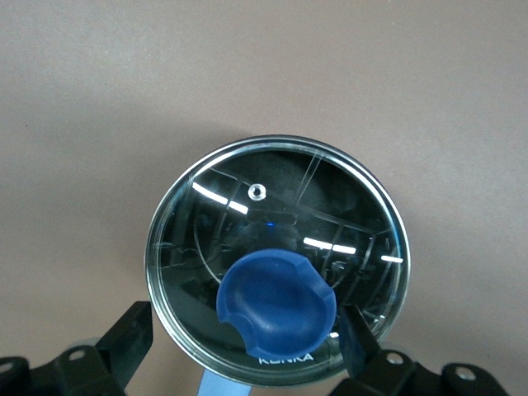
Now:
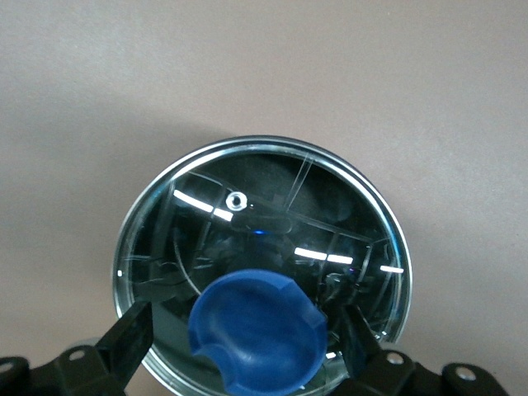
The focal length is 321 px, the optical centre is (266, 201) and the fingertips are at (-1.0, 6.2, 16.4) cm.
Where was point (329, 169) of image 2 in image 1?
[338, 165]
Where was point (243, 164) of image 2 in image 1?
[258, 160]
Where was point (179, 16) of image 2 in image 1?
[201, 25]
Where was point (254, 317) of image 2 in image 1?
[273, 290]
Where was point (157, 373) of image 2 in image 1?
[182, 344]
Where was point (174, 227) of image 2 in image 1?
[195, 217]
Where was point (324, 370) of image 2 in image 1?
[328, 347]
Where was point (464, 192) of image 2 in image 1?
[462, 188]
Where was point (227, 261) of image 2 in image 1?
[245, 247]
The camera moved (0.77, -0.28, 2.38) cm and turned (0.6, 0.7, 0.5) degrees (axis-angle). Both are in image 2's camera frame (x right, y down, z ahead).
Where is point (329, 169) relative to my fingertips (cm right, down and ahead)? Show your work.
Same point in image 1: (338, 165)
Lens distortion: small
Without the rotation = (338, 165) rotated by (-0.6, -0.7, -0.5) degrees = (334, 168)
Parallax in x = 334 − 329 = 5 px, too small to triangulate
Depth by eye ≈ 17.4 cm
Right of the camera = (x − centre x) × depth / focal length = (329 − 266) × 17.4 / 321 = 3.4 cm
Down from the camera = (y − centre y) × depth / focal length = (169 − 201) × 17.4 / 321 = -1.7 cm
From the fingertips = (right, down, depth) − fingertips = (3.4, -1.7, 17.4) − (-1.0, 6.2, 16.4) = (4.4, -7.9, 1.0) cm
Is that point where the fingertips would close? no
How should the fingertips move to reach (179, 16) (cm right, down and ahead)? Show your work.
Same point in image 1: (201, 25)
Lens distortion: small
Without the rotation = (201, 25) rotated by (-0.6, -0.7, -0.5) degrees = (196, 29)
Parallax in x = 196 − 179 = 17 px
Pixels from centre = 196 − 266 = -70 px
Depth = (focal length × move right − pixels from centre × move ahead) / parallax = (321 × 0.77 − (-70) × 2.38) / 17 = (247.17 − (-166.6)) / 17 = 413.77 / 17 = 24.3 cm
Right of the camera ≈ -6.7 cm
Down from the camera ≈ -14.1 cm
From the fingertips = (right, down, depth) − fingertips = (-6.7, -14.1, 24.3) − (-1.0, 6.2, 16.4) = (-5.7, -20.3, 7.9) cm
Is that point where the fingertips would close? no
